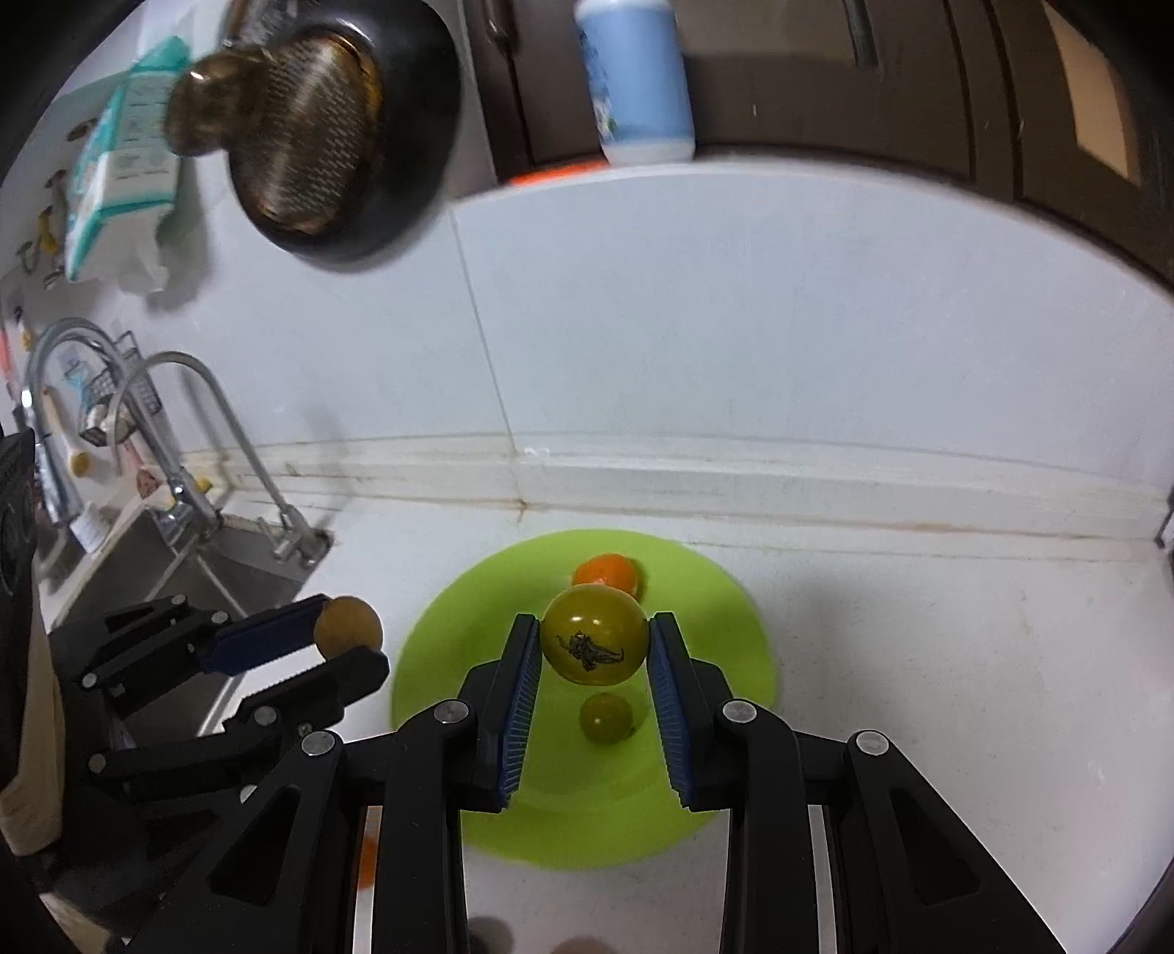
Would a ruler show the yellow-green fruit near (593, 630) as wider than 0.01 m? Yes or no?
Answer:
Yes
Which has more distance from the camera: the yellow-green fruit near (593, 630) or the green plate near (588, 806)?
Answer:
The green plate
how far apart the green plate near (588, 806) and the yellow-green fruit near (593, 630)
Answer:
About 13.6 cm
